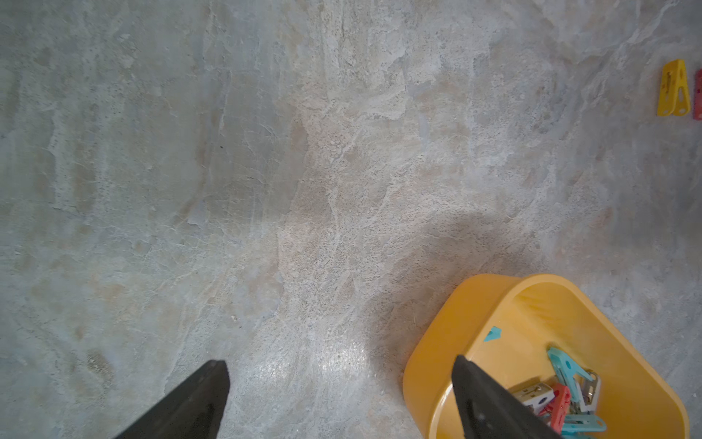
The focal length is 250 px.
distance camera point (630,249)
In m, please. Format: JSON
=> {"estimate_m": 0.277}
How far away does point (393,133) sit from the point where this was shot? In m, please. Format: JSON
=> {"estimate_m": 0.213}
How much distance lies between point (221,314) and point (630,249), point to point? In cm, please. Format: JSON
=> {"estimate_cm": 42.8}
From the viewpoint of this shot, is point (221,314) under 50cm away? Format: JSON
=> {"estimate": true}
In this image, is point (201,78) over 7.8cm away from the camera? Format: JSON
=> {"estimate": true}
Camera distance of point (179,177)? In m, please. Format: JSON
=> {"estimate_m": 0.179}
